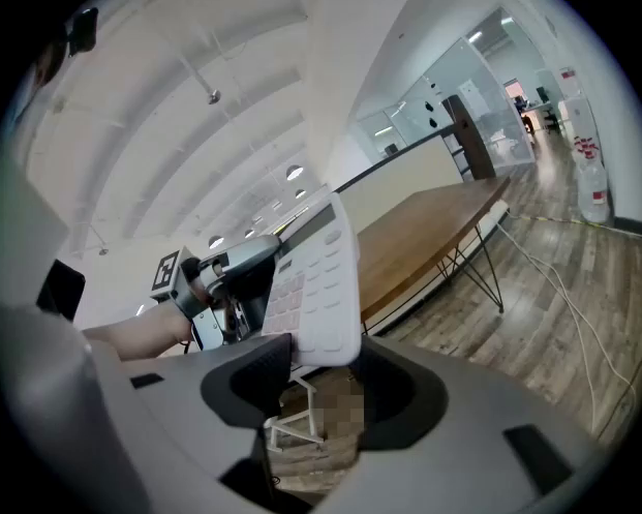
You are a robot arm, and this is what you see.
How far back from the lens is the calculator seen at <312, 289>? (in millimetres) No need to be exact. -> Roughly 108 mm.
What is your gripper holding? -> A white calculator.
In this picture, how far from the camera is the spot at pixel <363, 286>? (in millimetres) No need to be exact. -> Roughly 417 mm.
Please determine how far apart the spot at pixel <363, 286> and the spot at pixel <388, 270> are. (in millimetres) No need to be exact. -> Roughly 82 mm.
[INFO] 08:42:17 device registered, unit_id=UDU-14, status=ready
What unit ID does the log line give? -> UDU-14
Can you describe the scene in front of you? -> I'm in a bright indoor space with a white ceiling and a wood-look floor, and my gripper jaws are at the bottom of the view. A wooden table or bench with thin dark metal legs stands beside a low partition, with glass walls further back. A person's arm is visible on the left, and a white cable runs across the floor on the right.
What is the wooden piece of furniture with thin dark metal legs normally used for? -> It is normally used as a surface to put things on or as a seat.
